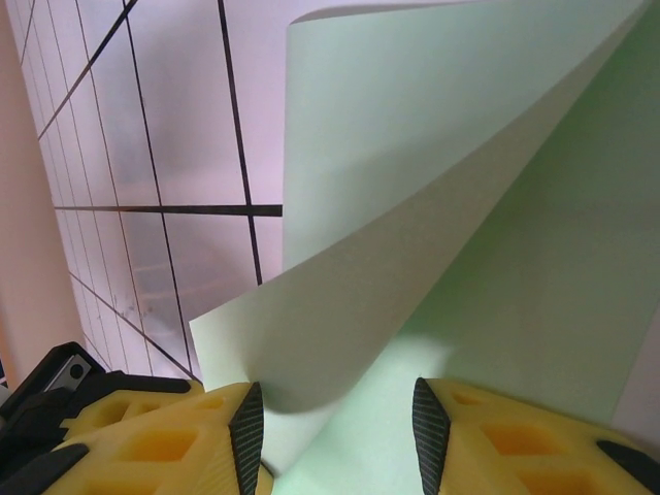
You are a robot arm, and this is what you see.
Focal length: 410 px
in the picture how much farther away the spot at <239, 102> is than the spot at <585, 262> Roughly 2.8 inches
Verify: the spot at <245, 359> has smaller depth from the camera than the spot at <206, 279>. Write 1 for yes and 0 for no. 1
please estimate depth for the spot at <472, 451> Roughly 2.4 inches
